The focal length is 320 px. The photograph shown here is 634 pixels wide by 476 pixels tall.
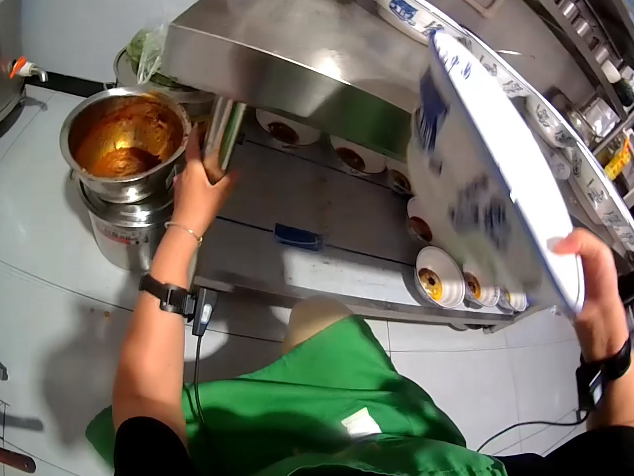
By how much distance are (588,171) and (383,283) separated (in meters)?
0.671

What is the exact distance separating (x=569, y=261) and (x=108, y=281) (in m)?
0.998

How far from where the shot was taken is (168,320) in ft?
1.191

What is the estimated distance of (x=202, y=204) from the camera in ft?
1.349

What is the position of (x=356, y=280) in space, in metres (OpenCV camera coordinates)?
(0.115, 0.124, 0.918)

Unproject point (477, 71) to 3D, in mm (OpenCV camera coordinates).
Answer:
(167, -168, 262)

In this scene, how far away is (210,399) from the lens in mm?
430

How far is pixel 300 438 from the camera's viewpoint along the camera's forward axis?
1.406ft

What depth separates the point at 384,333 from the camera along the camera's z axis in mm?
1096

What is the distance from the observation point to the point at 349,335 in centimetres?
53.7

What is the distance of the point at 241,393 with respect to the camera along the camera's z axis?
0.438m

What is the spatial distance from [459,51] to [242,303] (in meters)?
0.874

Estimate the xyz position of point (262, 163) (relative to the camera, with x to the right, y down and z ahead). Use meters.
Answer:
(-0.172, -0.234, 0.968)

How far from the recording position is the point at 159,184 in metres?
0.611

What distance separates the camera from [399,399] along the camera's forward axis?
0.477 m

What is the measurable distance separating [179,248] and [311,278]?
0.512 metres
